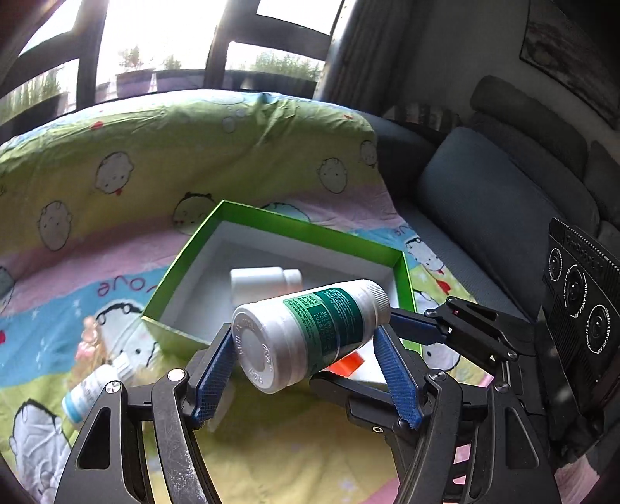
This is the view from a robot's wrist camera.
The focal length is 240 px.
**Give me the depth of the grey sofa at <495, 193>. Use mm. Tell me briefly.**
The grey sofa at <495, 193> is at a depth of 526 millimeters.

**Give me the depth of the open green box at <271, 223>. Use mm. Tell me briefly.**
The open green box at <271, 223> is at a depth of 327 millimeters.

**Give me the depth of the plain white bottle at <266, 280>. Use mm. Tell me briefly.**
The plain white bottle at <266, 280> is at a depth of 276 millimeters.

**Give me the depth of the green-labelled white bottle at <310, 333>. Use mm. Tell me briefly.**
The green-labelled white bottle at <310, 333> is at a depth of 97 millimeters.

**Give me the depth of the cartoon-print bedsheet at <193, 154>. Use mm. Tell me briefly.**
The cartoon-print bedsheet at <193, 154> is at a depth of 355 millimeters.

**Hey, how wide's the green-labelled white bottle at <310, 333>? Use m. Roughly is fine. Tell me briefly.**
The width of the green-labelled white bottle at <310, 333> is 0.04 meters.

